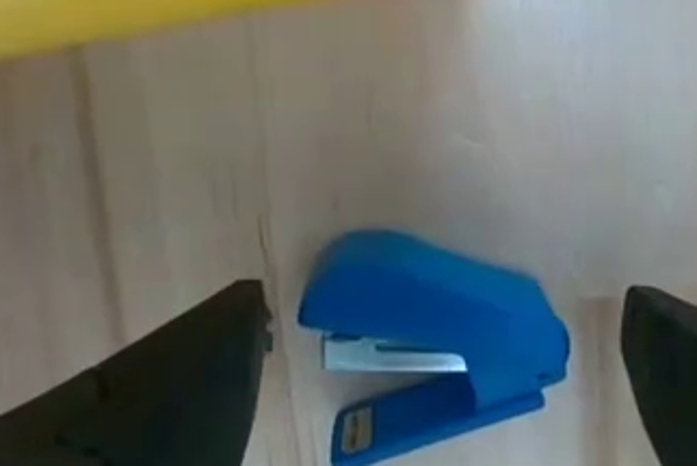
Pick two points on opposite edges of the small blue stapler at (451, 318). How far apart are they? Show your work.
Real span ~ 3.5 cm
Edge pixels: (322, 361), (542, 288)
Span in the image = sqrt((542 - 322)**2 + (361 - 288)**2) = 232 px
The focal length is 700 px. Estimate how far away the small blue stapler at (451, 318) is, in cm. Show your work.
Depth = focal length * real span / span in the image = 700 * 3.5 / 232 = 10.6 cm
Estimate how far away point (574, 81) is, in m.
0.11
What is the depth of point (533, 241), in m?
0.11
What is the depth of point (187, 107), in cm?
10.8
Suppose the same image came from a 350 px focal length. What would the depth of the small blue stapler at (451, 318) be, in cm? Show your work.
Depth = focal length * real span / span in the image = 350 * 3.5 / 232 = 5.3 cm
